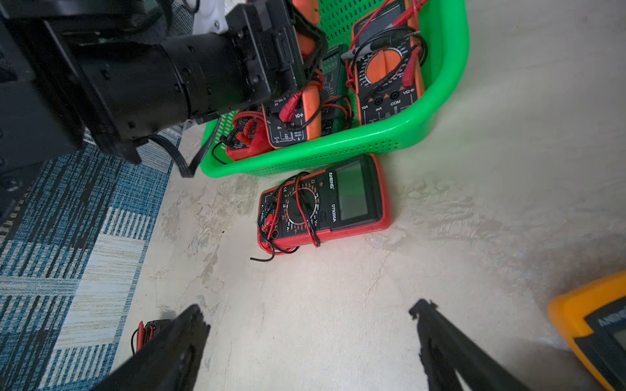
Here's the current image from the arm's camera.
From the camera, how far is the red-cased multimeter near (322,206)?
1) 277 millimeters
2) 519 millimeters
3) 975 millimeters
1
I want to know how far the orange-cased multimeter near (296,120) is from the camera.
1) 401 millimeters
2) 159 millimeters
3) 253 millimeters
3
What would it take, sideways and vertically, for the arm to point at the orange-cased multimeter near (296,120)?
1) left by 16 millimeters / down by 45 millimeters
2) left by 16 millimeters / up by 45 millimeters
2
With respect to the gripper, is the red-cased multimeter near (322,206) located on the left or on the right?
1) left
2) right
2
